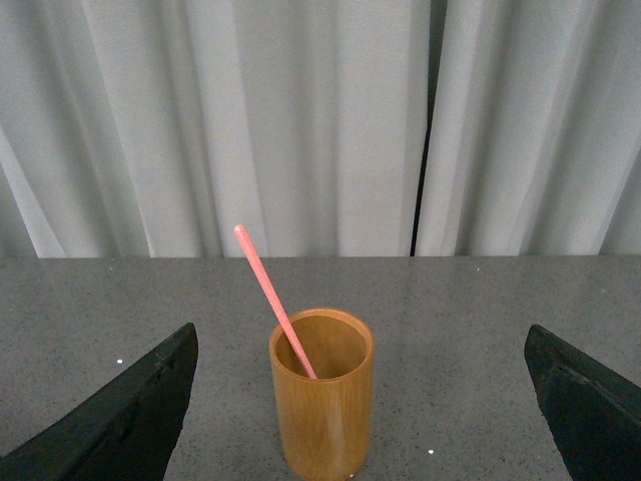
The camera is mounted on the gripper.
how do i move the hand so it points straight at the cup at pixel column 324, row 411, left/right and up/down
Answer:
Left by 0.6 cm, down by 18.1 cm
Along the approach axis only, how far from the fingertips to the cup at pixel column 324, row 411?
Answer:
11.6 cm
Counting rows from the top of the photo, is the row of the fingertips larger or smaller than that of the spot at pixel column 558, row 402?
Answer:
Smaller
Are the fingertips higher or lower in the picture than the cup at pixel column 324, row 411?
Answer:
Higher
